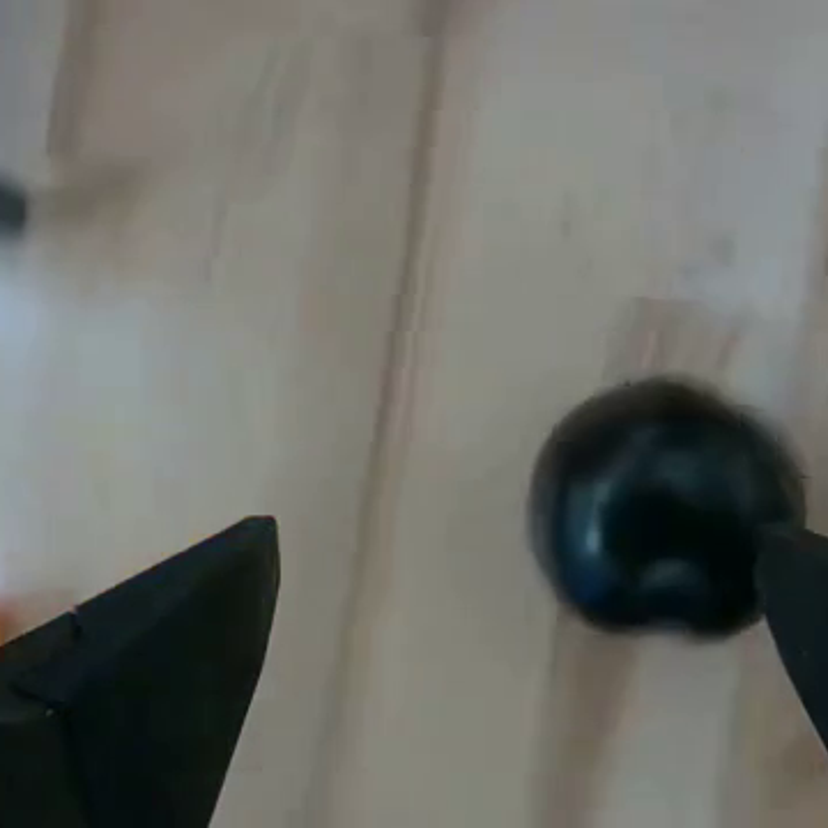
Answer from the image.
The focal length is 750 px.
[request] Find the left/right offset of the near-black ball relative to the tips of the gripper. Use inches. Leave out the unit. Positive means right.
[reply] 1.2
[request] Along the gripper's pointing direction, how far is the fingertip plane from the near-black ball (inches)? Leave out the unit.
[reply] 1.4
